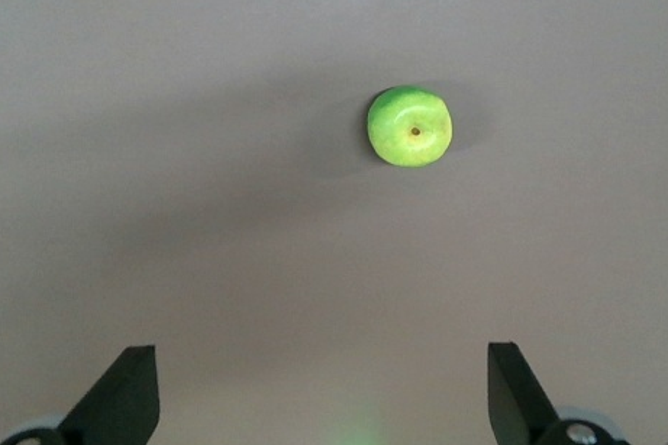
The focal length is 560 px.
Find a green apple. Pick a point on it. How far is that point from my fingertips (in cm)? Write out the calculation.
Where the fingertips would meet: at (323, 354), depth ≈ 16.4 cm
Green apple: at (409, 125), depth ≈ 52.0 cm
Forward = object depth - fingertip depth = 52.0 - 16.4 = 35.6 cm
Right of the fingertips ≈ 5.6 cm
Down from the fingertips ≈ -8.3 cm
Total distance = √(forward² + right² + down²) = √(35.6² + 5.6² + (-8.3)²) = 37.0 cm
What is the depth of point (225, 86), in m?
0.56
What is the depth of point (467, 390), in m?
0.68
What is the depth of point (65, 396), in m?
0.64
